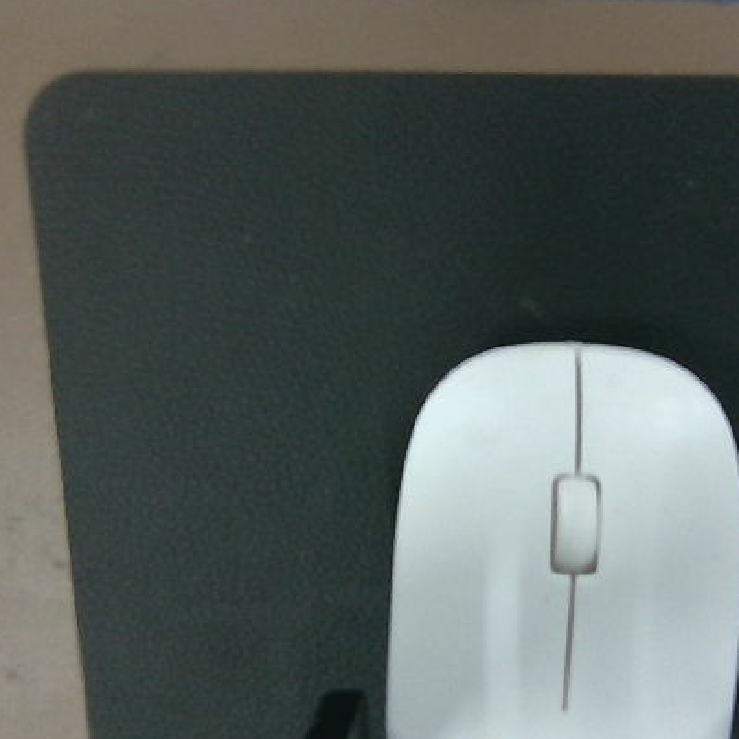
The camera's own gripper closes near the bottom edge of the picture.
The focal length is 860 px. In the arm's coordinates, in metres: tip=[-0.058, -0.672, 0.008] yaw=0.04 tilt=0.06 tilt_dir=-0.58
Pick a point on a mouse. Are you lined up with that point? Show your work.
Mouse: at (567, 596)
Where the gripper would land: (553, 725)
Gap right in the image ~ 0.000 m
Gap up in the image ~ 0.032 m
Image right, in the arm's axes = (cos(yaw), sin(yaw)) = (cos(0.04), sin(0.04)) = (0.999, 0.040)
Image up, in the arm's axes = (-sin(yaw), cos(yaw)) = (-0.040, 0.999)
Move = gap right * image right + gap up * image up = 0.000 * (0.999, 0.040) + 0.032 * (-0.040, 0.999) = (-0.001, 0.032) m
Target = tip + move = (-0.058, -0.672) + (-0.001, 0.032) = (-0.059, -0.640) m
Length of the move = sqrt((-0.001)**2 + 0.032**2) = 0.032 m
Lined up (within 0.02 m)? 0.032 >= 0.02, so no
